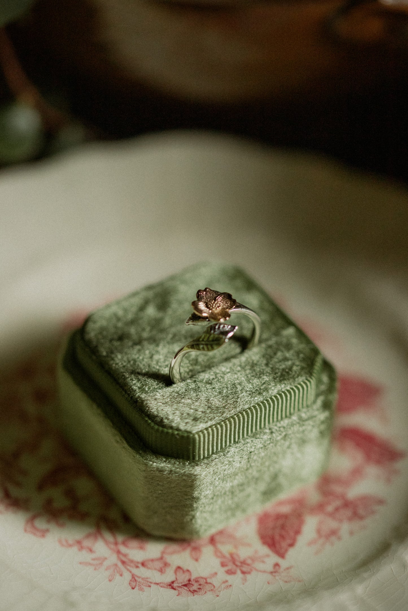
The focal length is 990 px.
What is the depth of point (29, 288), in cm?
27.1
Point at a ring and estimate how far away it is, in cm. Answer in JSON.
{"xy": [216, 330], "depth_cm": 20.3}
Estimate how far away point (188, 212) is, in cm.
29.2
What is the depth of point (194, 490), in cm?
20.4
